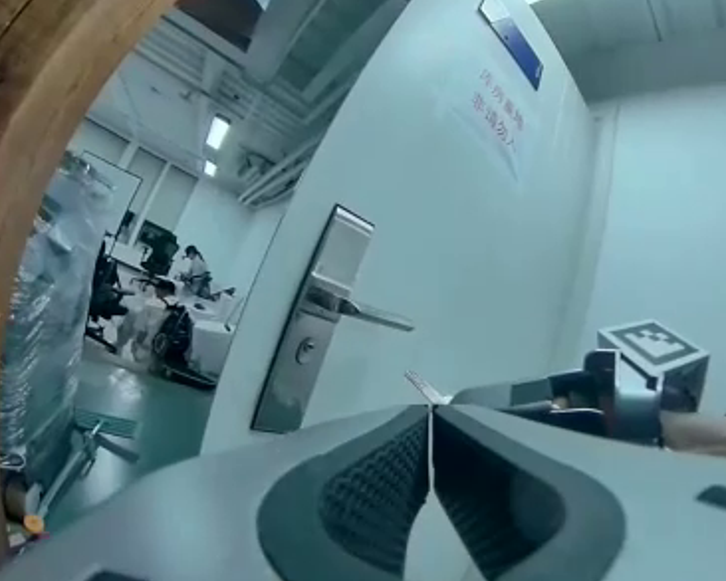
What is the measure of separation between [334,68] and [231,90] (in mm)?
1507

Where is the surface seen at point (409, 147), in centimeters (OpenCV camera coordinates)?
(7.3, -24.3, 46.9)

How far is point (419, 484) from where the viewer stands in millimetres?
103

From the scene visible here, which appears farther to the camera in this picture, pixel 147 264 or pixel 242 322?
pixel 147 264

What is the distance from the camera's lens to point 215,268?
14.188 feet

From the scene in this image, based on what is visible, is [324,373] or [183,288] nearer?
[324,373]

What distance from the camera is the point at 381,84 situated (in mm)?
423

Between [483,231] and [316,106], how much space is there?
2.536m

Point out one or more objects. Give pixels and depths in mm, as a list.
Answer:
- lock plate [310, 324]: 433 mm

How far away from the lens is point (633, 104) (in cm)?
75.4

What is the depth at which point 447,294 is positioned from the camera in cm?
55.9

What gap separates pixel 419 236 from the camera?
507 millimetres

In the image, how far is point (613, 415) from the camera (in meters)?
0.139

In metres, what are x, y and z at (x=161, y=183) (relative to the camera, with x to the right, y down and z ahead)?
(-3.093, -1.506, 4.092)

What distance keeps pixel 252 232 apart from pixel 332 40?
3.047 meters

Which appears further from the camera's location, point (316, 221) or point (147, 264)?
point (147, 264)

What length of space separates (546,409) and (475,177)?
0.507 m

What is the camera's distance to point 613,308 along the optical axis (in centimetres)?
72.6
